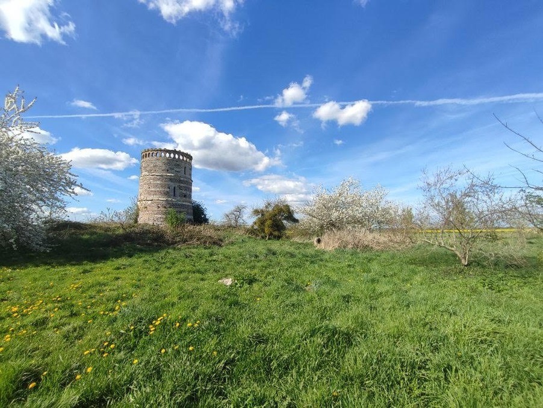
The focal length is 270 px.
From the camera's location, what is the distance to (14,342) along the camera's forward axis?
4.11 m

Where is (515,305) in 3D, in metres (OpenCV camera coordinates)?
(5.06, 2.10, 5.50)

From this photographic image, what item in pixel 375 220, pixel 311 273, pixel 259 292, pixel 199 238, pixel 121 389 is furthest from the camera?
pixel 375 220

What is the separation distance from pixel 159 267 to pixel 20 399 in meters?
7.36

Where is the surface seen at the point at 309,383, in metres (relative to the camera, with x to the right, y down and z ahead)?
(0.46, 2.17, 3.21)

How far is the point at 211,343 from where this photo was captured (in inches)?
155

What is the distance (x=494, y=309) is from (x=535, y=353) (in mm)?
1896

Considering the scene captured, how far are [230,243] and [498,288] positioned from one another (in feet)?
50.7

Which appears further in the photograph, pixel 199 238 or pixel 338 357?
pixel 199 238

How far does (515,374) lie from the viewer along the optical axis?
3.12 metres

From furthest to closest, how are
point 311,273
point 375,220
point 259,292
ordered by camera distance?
point 375,220 → point 311,273 → point 259,292

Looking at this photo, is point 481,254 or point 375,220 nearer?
point 481,254

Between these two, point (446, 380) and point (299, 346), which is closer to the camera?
point (446, 380)

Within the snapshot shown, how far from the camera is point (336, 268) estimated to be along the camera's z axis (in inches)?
394

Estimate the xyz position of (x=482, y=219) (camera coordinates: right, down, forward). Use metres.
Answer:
(7.32, 0.55, 9.21)

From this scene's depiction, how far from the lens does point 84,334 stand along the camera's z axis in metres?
4.50

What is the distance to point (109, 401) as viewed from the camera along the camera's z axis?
294 centimetres

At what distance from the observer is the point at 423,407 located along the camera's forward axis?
2.87m

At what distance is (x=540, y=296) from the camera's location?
20.4 feet

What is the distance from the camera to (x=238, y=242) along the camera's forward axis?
2044 cm

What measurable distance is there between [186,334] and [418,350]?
3.50 m

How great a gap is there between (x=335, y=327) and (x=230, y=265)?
6.60m

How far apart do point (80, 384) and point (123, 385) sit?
0.44m
